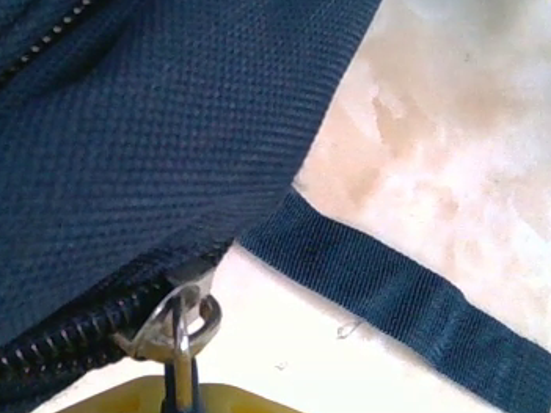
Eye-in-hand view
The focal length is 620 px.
How much is the distance from the surface at <366, 168> to the surface at <459, 54>?

About 58mm.

Of the two, the surface at <506, 129> and the surface at <322, 410>, which one is farther back?

The surface at <506, 129>.

Which one is less deep in the scene, the surface at <459, 54> or the surface at <327, 264>?

The surface at <327, 264>.

